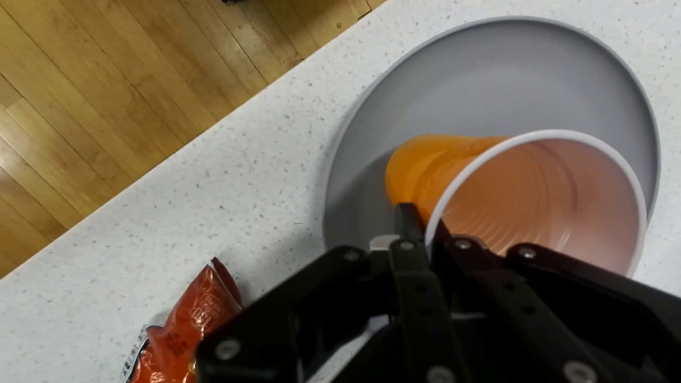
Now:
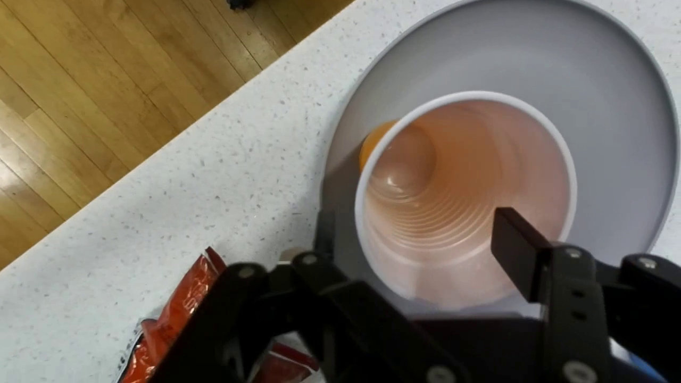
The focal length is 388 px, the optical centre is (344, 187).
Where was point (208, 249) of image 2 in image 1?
[214, 259]
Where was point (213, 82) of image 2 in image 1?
[203, 75]
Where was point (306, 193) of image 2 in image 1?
[307, 204]
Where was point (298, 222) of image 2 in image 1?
[299, 232]
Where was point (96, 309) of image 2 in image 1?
[98, 314]
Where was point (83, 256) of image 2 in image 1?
[87, 263]
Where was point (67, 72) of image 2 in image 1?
[52, 61]
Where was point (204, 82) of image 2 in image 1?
[194, 76]
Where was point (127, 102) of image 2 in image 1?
[114, 93]
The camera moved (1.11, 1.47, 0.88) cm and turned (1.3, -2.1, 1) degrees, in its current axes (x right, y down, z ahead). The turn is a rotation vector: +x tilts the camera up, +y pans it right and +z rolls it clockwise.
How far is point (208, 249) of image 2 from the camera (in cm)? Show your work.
Same point in image 1: (214, 259)
Lens distortion: small
Corrected for the turn = (214, 259) rotated by (-1.3, 2.1, -1) degrees = (230, 269)
Disparity in x = 230 - 208 = 22 px
Pixels from centre = 230 - 344 = -114 px
Depth = (focal length × move right - pixels from centre × move ahead) / disparity = (388 × 1.11 - (-114) × 0.88) / 22 = (430.68 - (-100.32)) / 22 = 531 / 22 = 24.1 cm
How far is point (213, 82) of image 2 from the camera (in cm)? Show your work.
Same point in image 1: (203, 75)
Lens distortion: small
Corrected for the turn = (203, 75) rotated by (-1.3, 2.1, -1) degrees = (218, 88)
Disparity in y = 88 - 82 = 6 px, too small to triangulate
Depth ≈ 104.9 cm
